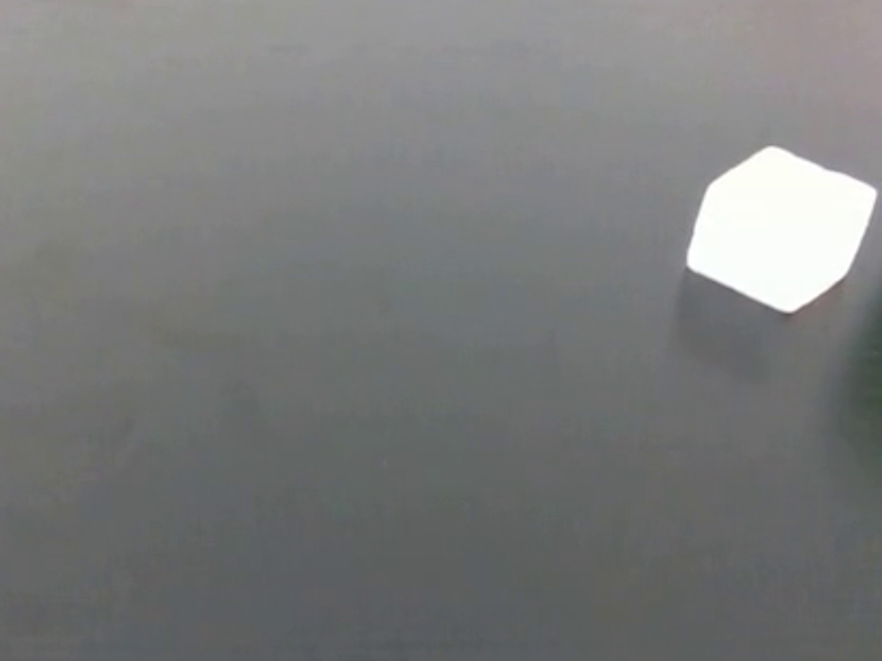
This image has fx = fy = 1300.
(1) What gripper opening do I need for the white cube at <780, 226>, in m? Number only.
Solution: 0.048
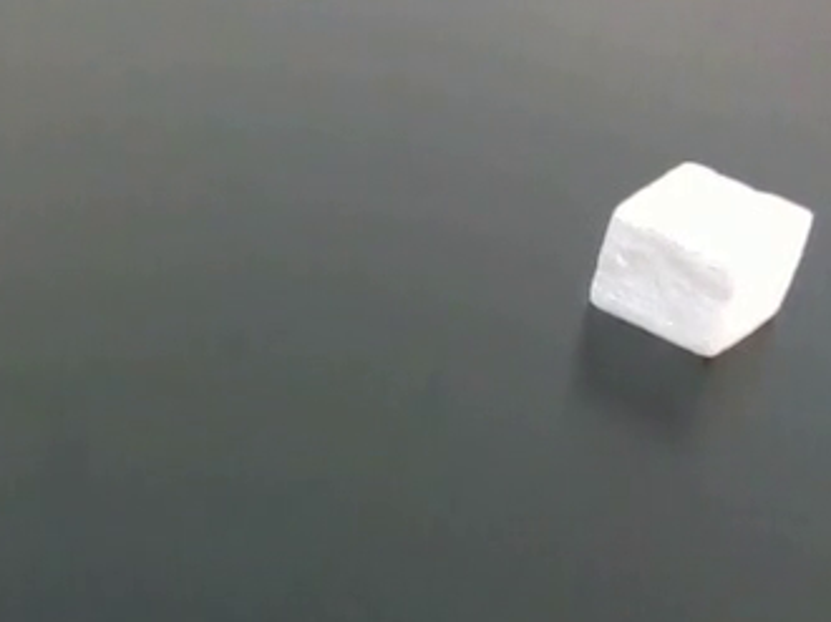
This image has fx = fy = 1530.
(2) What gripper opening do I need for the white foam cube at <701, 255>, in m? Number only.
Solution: 0.048
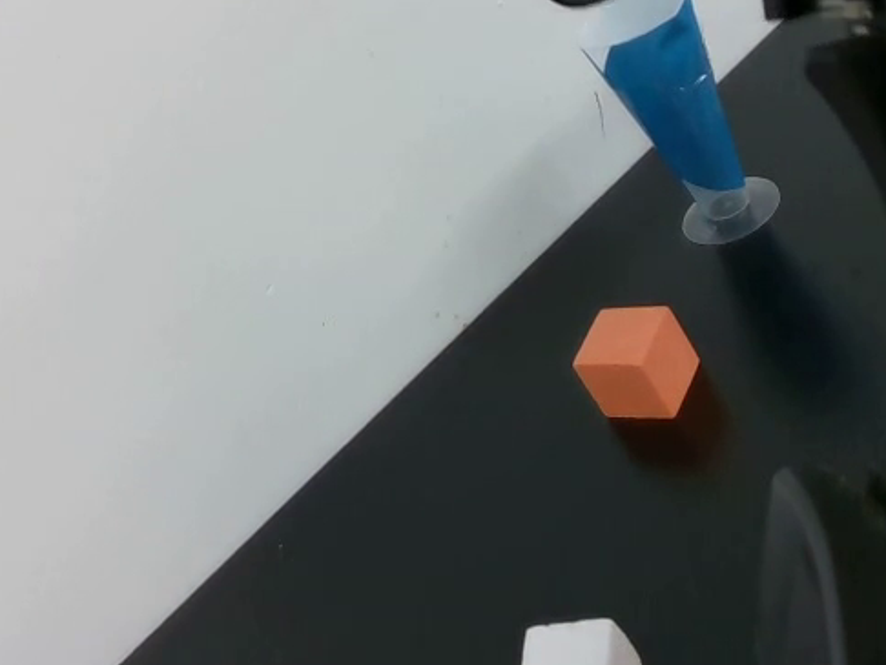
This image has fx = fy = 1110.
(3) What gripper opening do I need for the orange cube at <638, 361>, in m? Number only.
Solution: 0.062
